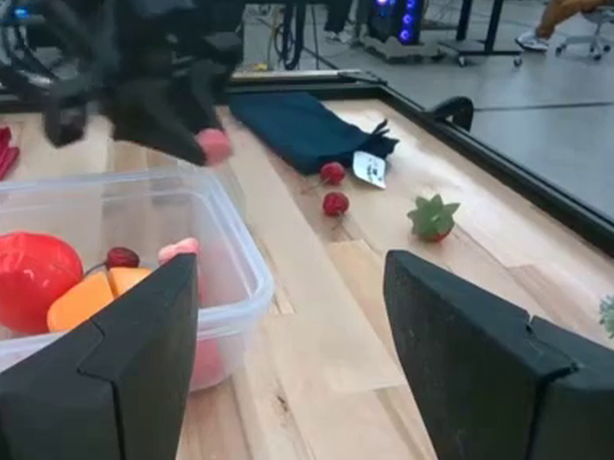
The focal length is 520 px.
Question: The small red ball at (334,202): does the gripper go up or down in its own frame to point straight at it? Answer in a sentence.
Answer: Go down.

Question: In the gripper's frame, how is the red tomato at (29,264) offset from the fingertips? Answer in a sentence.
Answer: It's 5.3 inches left, 3.7 inches down and 6.5 inches forward.

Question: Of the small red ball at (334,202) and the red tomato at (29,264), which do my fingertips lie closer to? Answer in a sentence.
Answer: The red tomato — that one's closer.

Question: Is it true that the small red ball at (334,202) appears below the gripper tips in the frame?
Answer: No.

